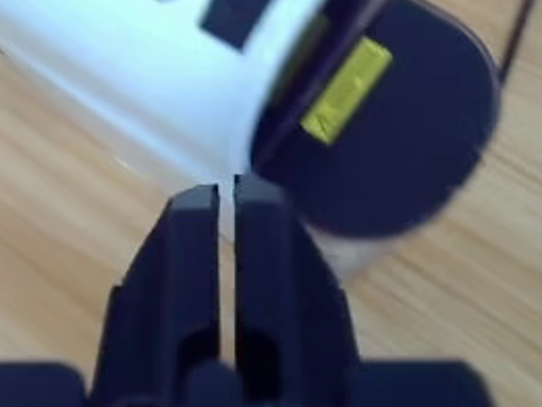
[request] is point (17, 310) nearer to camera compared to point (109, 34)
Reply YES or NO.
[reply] NO
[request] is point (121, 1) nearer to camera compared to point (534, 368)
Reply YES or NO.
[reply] YES
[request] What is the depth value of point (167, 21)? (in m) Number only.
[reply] 0.210
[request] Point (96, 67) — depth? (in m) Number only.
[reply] 0.237
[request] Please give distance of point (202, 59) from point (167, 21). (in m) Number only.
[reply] 0.018
